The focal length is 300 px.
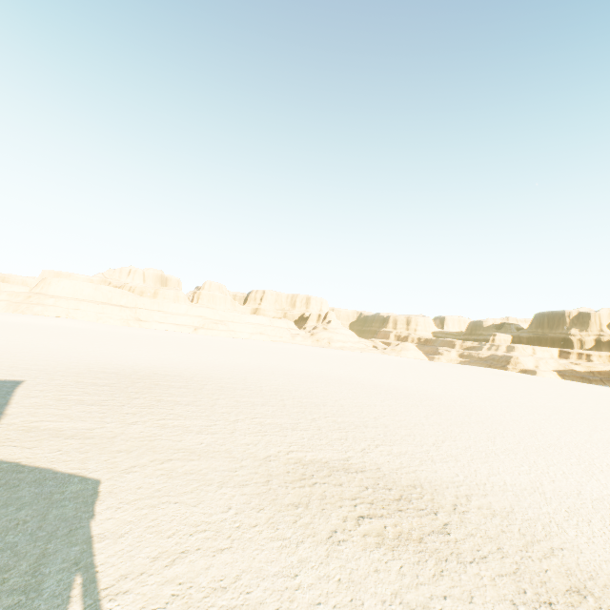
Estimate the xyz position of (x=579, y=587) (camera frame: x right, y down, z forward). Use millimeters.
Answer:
(4909, 5045, 5445)

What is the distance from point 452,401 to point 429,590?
21.8m

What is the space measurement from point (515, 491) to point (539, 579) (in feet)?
13.6

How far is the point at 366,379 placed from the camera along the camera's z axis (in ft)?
104

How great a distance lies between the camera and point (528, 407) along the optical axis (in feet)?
86.0

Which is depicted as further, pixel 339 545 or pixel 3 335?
pixel 3 335

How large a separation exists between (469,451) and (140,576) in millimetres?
12136

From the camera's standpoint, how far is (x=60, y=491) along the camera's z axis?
21.0 ft

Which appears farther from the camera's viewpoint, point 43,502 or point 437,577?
point 43,502

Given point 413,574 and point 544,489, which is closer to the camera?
point 413,574

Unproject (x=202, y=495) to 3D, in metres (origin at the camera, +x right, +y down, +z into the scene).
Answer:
(-2.32, 4.30, 6.89)

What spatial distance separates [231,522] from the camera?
19.9 ft

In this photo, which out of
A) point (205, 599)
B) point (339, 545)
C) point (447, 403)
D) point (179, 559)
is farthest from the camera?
point (447, 403)

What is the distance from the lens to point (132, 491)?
671 centimetres

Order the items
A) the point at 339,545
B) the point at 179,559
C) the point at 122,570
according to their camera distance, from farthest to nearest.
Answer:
1. the point at 339,545
2. the point at 179,559
3. the point at 122,570

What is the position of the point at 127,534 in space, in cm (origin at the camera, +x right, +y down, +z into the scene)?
(-314, 405, 539)

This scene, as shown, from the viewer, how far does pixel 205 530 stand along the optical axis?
5738 mm

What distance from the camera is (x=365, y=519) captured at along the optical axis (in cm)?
671

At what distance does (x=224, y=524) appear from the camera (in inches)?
235

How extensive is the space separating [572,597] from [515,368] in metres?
88.0

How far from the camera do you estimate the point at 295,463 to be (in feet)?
30.1

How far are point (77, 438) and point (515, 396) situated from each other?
124 ft

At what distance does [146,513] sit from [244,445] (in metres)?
4.24
